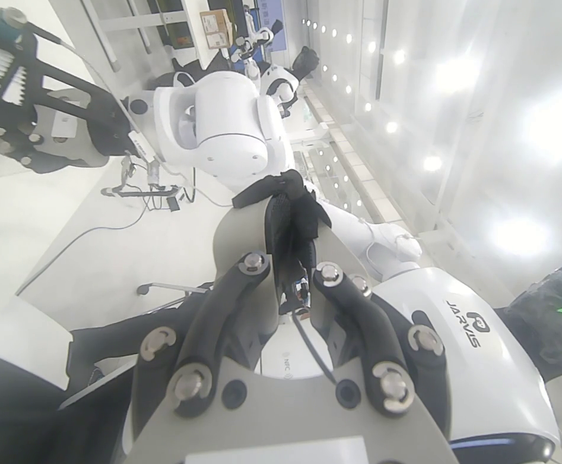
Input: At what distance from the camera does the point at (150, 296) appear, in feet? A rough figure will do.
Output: 6 ft
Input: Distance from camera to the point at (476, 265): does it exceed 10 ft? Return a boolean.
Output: true
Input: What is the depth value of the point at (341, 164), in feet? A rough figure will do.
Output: 21 ft
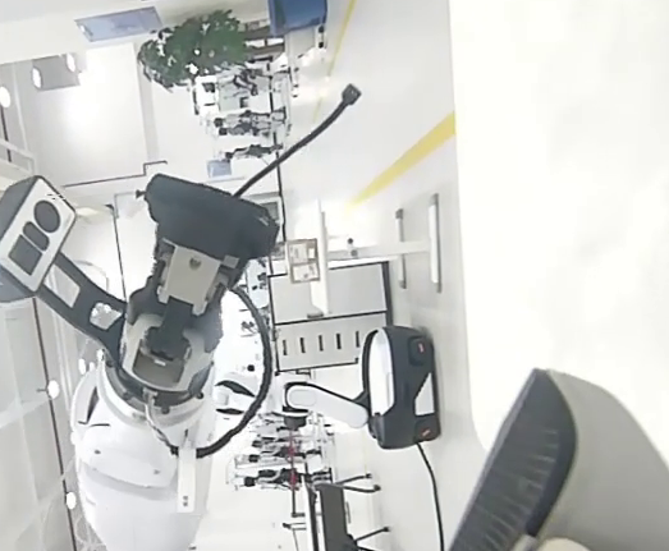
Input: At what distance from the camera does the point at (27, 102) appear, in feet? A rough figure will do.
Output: 22 ft
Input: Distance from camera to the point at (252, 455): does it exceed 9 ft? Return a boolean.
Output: true
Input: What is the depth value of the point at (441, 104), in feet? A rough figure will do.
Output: 9 ft
